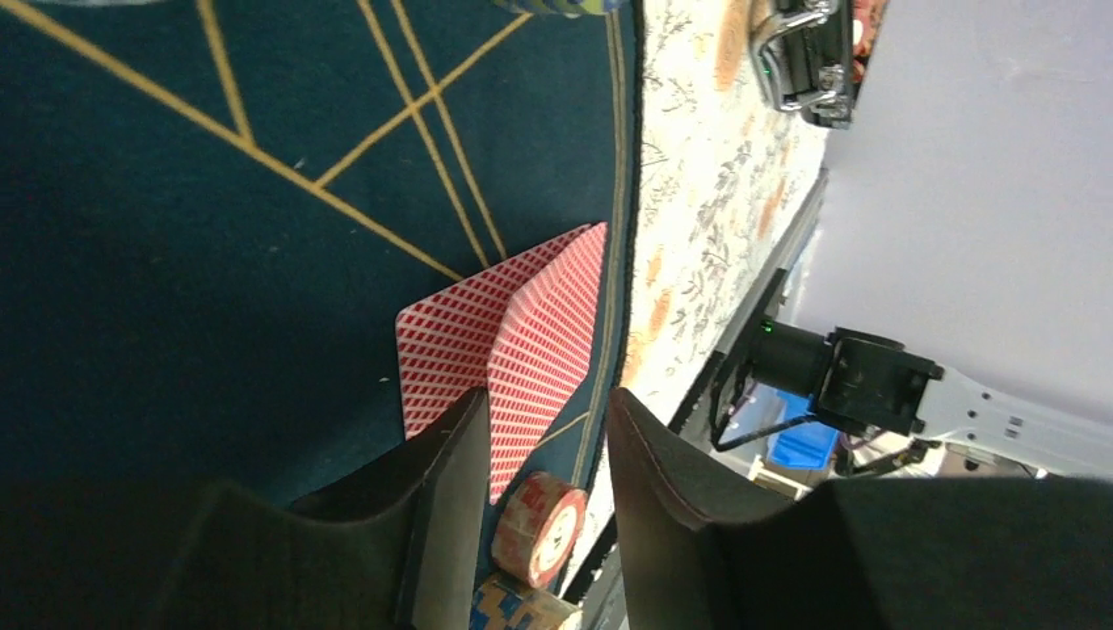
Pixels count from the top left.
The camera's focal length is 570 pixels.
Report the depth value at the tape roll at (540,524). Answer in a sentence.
The depth is 20.1 centimetres.

